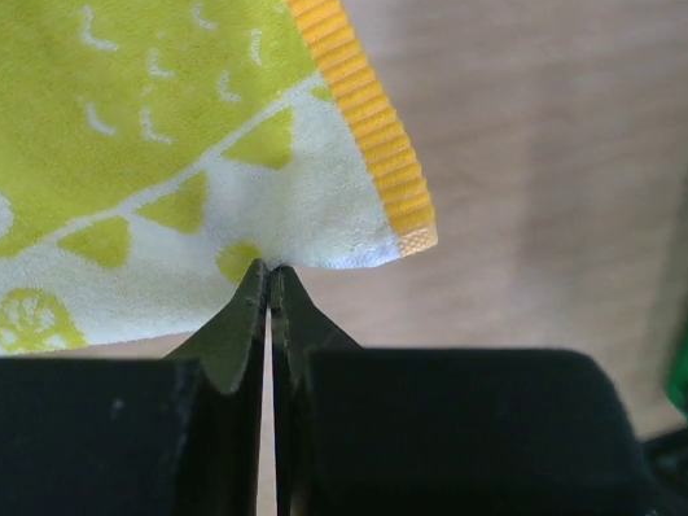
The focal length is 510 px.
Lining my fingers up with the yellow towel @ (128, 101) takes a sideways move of 43 millimetres to the left.
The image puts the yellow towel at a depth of 152 millimetres.
